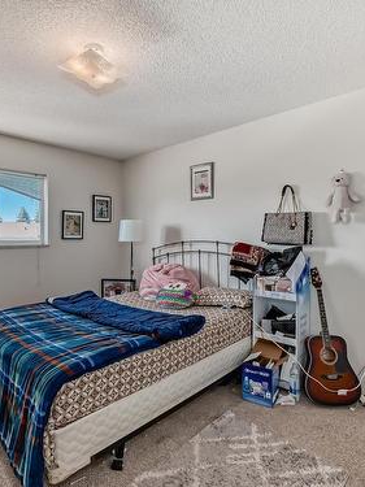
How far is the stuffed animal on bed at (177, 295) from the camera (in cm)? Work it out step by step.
Edges: (156, 295), (194, 295)
Real size ≈ 35.5 cm
Size in the image = 194 - 156 = 38 px
Focal length ≈ 320 px
Depth = focal length × real size / size in the image = 320 × 35.5 / 38 = 298.9 cm
